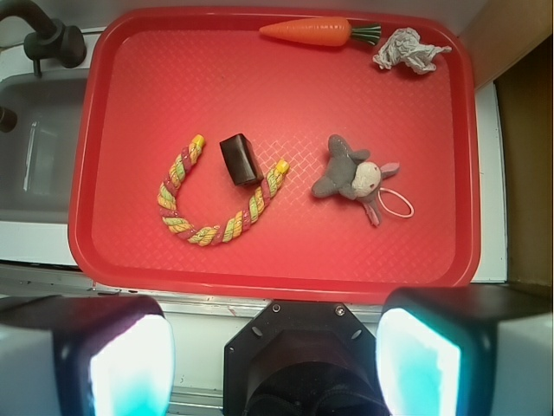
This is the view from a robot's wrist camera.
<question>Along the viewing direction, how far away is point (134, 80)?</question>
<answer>Looks like 30.7 centimeters.</answer>
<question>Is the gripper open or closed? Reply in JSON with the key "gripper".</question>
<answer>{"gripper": "open"}</answer>
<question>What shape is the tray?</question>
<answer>It is a rectangle with rounded corners.</answer>
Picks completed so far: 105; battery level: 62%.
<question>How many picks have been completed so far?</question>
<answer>105 picks have been completed so far.</answer>
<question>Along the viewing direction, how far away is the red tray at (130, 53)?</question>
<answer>Approximately 31.0 centimeters.</answer>
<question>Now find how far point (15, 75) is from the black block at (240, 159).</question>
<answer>Best guess: 32.2 centimeters.</answer>
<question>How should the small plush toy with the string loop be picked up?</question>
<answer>Grip it gently around its soft body and keep the string loop from snagging.</answer>
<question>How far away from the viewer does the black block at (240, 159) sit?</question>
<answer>25.8 centimeters from the camera.</answer>
